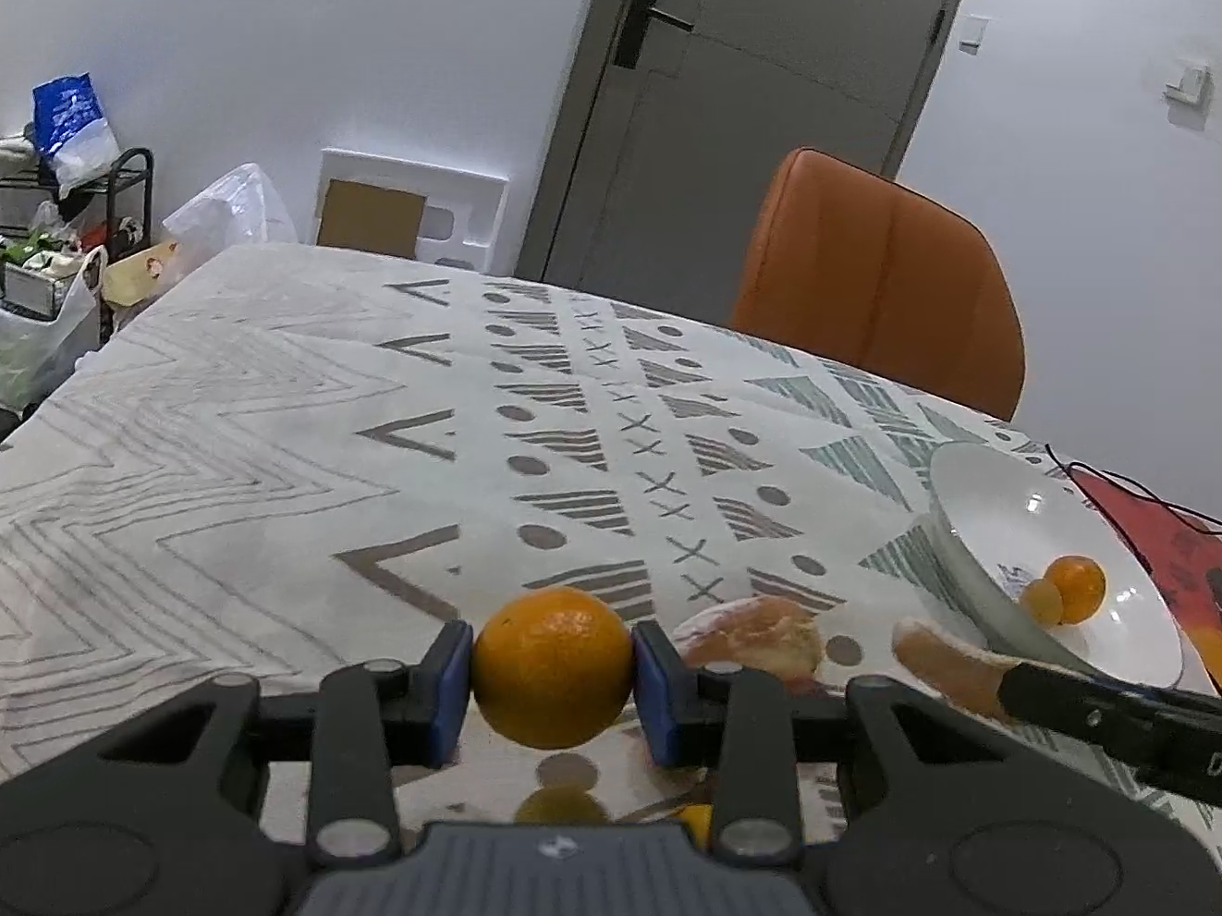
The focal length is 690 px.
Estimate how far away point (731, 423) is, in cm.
37.2
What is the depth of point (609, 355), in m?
0.414
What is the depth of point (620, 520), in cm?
27.9
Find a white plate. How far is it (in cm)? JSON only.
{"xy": [1002, 521], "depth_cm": 36.9}
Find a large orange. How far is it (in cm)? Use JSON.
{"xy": [555, 664], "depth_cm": 12.4}
